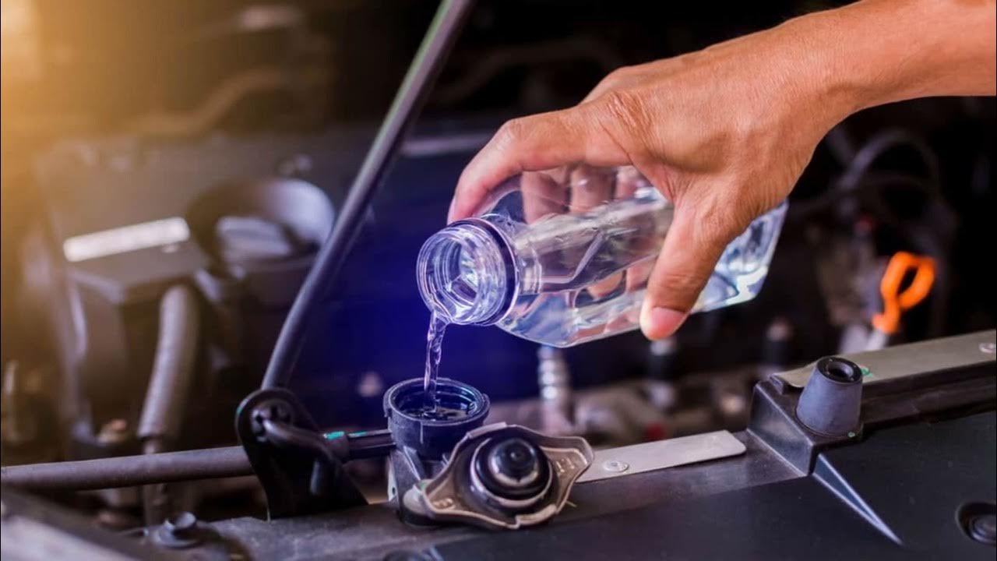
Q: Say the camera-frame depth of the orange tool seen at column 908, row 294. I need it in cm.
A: Estimated at 95.8 centimeters.
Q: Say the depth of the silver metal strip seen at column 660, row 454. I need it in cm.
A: Estimated at 68.2 centimeters.
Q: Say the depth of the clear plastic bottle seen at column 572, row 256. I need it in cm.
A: Estimated at 78.0 centimeters.
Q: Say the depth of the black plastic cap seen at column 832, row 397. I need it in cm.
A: Estimated at 66.5 centimeters.
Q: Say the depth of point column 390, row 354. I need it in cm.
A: Estimated at 88.6 centimeters.
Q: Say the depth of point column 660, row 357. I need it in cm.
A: Estimated at 93.7 centimeters.
